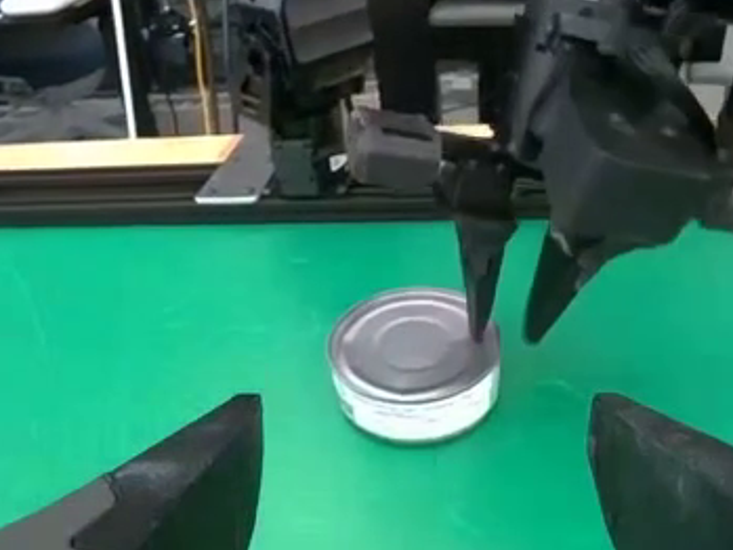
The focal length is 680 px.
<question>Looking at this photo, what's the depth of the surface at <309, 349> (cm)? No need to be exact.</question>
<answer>39 cm from the camera.</answer>
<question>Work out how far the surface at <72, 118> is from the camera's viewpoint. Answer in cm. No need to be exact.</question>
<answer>Roughly 274 cm.</answer>
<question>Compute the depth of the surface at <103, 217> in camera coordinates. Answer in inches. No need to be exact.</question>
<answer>Approximately 21 in.</answer>
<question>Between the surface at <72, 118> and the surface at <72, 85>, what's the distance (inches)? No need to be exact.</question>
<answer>~5 in</answer>
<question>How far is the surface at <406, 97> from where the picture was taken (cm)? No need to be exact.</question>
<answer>About 80 cm from the camera.</answer>
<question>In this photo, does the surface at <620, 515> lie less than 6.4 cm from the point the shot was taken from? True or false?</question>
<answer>false</answer>
